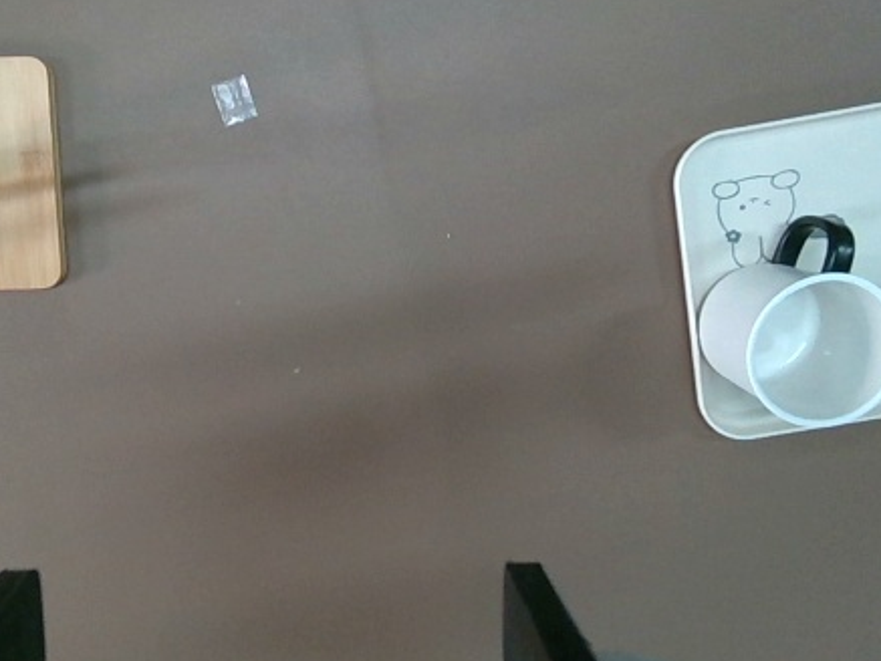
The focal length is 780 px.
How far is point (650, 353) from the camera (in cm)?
55.5
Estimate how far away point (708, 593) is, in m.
0.58
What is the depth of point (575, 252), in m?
0.55
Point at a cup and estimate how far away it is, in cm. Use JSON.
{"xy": [811, 341], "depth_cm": 55.0}
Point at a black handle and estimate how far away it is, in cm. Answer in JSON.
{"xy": [801, 228], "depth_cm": 51.3}
